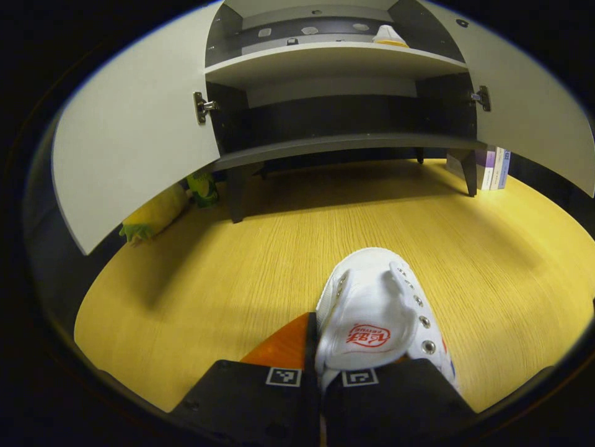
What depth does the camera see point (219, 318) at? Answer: Somewhere near 18.9cm.
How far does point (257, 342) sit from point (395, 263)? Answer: My estimate is 15.8cm.
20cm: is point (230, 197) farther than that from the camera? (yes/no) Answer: yes
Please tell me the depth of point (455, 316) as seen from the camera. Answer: It's about 12.4cm away.
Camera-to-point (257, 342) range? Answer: Close to 15.7cm.
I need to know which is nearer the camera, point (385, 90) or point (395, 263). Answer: Point (395, 263).
